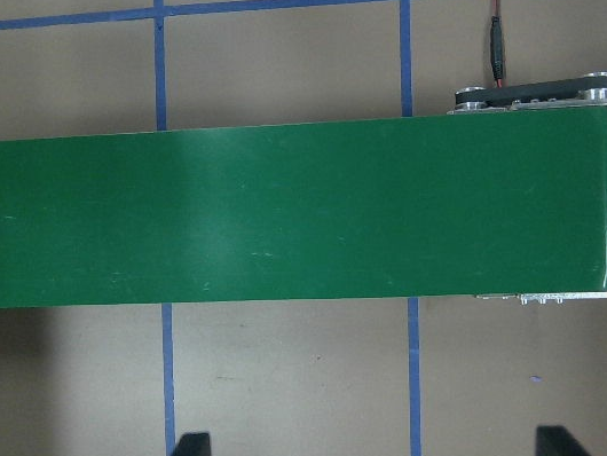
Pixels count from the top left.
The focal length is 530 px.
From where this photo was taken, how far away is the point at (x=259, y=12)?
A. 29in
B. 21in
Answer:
B
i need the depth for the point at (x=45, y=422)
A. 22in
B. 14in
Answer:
A
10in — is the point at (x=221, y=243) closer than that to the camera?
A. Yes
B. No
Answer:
B
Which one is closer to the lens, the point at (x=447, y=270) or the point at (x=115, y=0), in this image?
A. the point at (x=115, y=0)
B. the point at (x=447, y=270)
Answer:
B
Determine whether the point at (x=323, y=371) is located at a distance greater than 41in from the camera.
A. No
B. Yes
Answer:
A
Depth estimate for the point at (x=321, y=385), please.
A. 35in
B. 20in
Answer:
B
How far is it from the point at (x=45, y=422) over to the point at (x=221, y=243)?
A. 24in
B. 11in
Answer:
B
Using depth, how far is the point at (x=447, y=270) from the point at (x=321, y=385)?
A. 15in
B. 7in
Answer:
B
